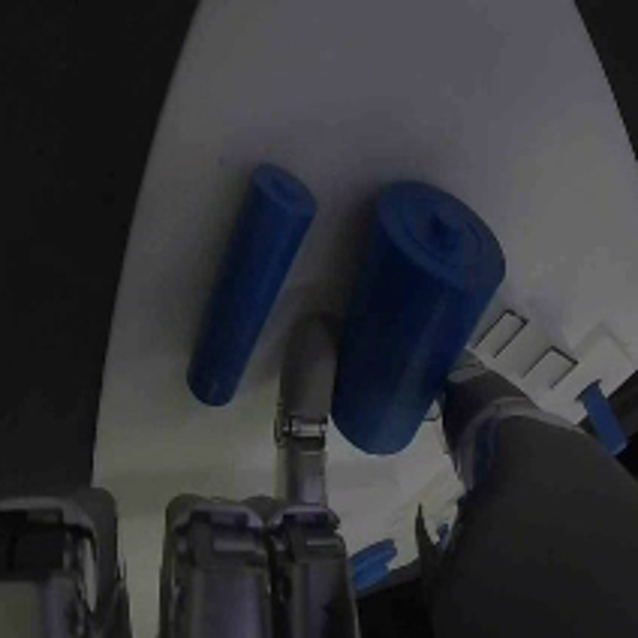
If you stretched a string from the surface at (227, 347) straight to the surface at (179, 326), how long would it be? I need it in inches. Reply in plain English.
The vector from the surface at (227, 347) to the surface at (179, 326) has a length of 0.7 inches.
Is the surface at (594, 215) more remote from the camera than the surface at (440, 121)? Return a boolean.
True
please estimate depth for the thinner blue peg
I need it in inches. Reply in plain English.
The scene depth at the thinner blue peg is 3.2 inches.
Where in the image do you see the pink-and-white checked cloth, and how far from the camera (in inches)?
I don't see any pink-and-white checked cloth in this image.
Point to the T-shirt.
No T-shirt in view, so I can't say.
